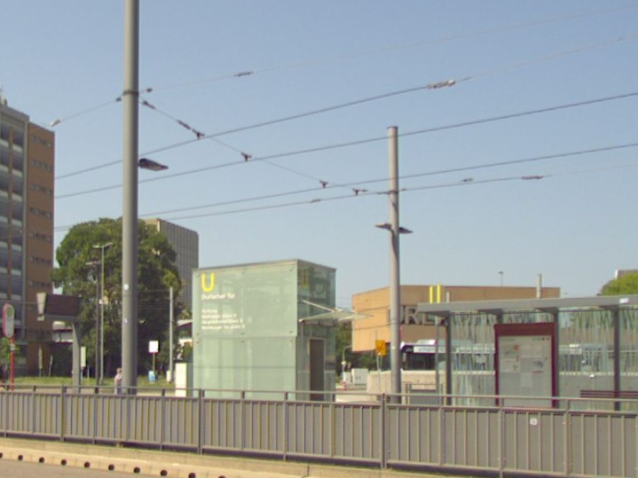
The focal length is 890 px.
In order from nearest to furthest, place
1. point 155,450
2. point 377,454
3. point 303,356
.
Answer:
point 377,454
point 155,450
point 303,356

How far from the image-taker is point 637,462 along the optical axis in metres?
10.1

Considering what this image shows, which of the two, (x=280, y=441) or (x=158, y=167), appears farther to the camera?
(x=158, y=167)

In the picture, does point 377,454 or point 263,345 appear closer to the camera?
point 377,454

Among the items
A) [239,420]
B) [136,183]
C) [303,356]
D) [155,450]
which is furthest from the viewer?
[303,356]

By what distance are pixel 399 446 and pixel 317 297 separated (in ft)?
49.8

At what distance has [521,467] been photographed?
418 inches

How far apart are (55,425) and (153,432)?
2119 millimetres

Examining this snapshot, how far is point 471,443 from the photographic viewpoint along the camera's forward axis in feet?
35.7

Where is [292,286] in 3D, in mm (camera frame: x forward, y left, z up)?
(25085, 765, -1272)

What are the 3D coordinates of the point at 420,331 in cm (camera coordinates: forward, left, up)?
(6867, -718, -670)

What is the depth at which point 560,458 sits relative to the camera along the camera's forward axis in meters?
10.4

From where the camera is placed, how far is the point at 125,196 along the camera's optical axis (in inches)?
553

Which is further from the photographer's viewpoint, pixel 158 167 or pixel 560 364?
pixel 560 364

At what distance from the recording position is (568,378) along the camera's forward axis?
2124 cm

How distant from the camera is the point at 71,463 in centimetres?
1299

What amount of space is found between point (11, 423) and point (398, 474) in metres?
7.13

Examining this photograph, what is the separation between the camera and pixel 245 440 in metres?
12.3

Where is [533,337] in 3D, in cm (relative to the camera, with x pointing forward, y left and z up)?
(2135, -466, -220)

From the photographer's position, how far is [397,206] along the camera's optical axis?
23367mm

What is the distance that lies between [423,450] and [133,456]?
4.49 m

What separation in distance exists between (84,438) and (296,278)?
1217cm

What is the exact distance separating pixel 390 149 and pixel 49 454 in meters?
12.7
